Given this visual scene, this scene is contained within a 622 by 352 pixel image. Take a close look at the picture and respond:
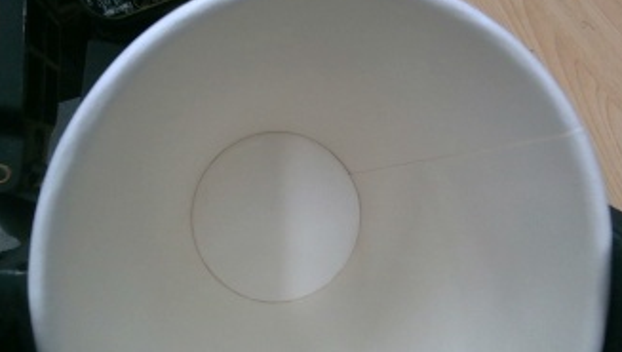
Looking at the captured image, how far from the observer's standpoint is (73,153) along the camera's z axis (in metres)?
0.05

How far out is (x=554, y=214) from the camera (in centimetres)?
6.9

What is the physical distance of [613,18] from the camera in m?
0.34

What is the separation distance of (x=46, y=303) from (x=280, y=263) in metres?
0.07

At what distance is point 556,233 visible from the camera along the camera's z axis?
6.9 cm

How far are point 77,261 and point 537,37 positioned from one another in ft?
1.21

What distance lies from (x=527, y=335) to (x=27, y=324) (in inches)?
3.07

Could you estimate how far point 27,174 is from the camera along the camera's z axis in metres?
0.10

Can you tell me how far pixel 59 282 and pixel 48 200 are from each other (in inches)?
0.46

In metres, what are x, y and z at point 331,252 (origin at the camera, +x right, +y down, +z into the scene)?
(0.006, 0.021, 0.117)

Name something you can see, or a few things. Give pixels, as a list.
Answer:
- cup (274, 217)

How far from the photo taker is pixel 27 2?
9.8 cm

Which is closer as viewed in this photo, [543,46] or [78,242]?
[78,242]

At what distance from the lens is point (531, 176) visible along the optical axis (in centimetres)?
7.0

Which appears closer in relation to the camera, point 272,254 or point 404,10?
point 404,10

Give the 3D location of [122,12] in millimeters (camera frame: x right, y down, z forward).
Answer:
(-49, -43, 105)

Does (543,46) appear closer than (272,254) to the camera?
No

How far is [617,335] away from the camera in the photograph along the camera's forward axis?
65 mm
